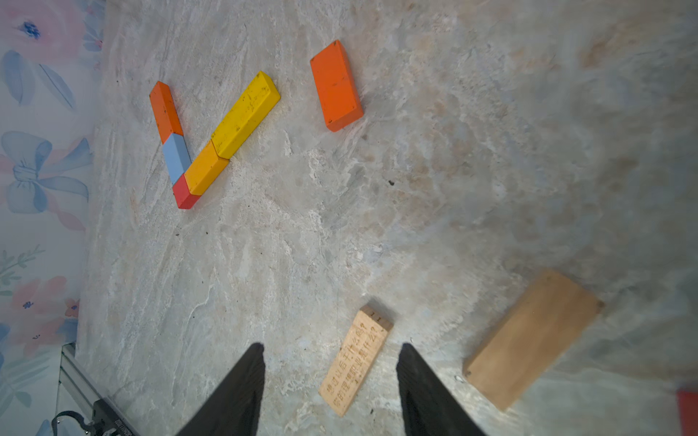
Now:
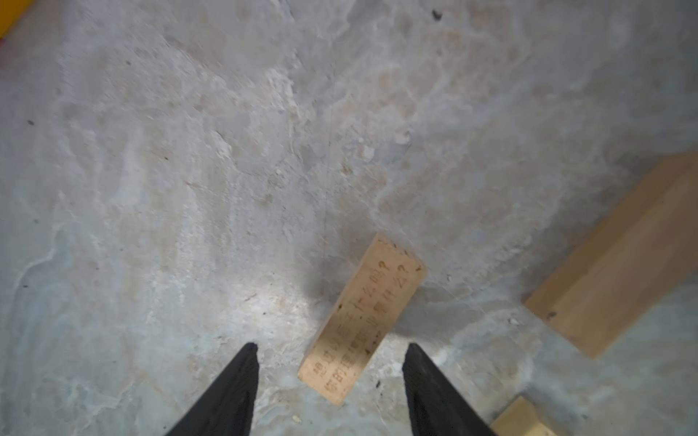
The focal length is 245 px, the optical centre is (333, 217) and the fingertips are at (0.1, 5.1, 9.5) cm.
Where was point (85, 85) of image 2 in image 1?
[230, 216]
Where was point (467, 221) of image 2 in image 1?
[419, 302]
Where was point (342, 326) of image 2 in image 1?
[342, 362]
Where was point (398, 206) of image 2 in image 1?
[378, 289]
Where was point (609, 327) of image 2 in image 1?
[509, 389]
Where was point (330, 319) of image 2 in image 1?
[336, 357]
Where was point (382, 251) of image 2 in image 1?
[362, 317]
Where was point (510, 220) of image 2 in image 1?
[447, 304]
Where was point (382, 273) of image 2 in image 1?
[362, 330]
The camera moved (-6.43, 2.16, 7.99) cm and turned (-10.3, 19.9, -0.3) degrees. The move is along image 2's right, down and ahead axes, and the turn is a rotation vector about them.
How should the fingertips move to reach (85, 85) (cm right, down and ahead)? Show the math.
In image 1: (230, 216)
Lens distortion: small, but non-square pixels can throw off triangulation
Depth by eye ≈ 13.6 cm
Right of the camera ≈ -13.8 cm
Down from the camera ≈ -6.9 cm
From the fingertips = (right, down, depth) - fingertips = (-13.8, -6.9, 13.6) - (0.1, 5.1, 9.5) = (-13.9, -12.0, 4.1) cm
Between the fingers? no
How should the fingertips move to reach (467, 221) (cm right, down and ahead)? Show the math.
In image 1: (419, 302)
Lens distortion: small
Without the rotation = (419, 302) rotated by (10.3, -19.9, 0.3) degrees = (328, 252)
Shift in x = 328 - 467 = -139 px
Pixels from centre = 328 - 333 = -5 px
Depth = (focal length * move right - pixels from centre * move ahead) / shift = (245 * (-6.43) - (-5) * 7.99) / (-139) = (-1575.35 - (-39.95)) / (-139) = -1535.4 / (-139) = 11.0 cm
Right of the camera = (x - centre x) * depth / focal length = (467 - 333) * 11.0 / 245 = 6.0 cm
Down from the camera = (y - centre y) * depth / focal length = (221 - 217) * 11.0 / 245 = 0.2 cm
From the fingertips = (right, down, depth) - fingertips = (6.0, 0.2, 11.0) - (0.1, 5.1, 9.5) = (5.9, -4.9, 1.5) cm
Between the fingers? no
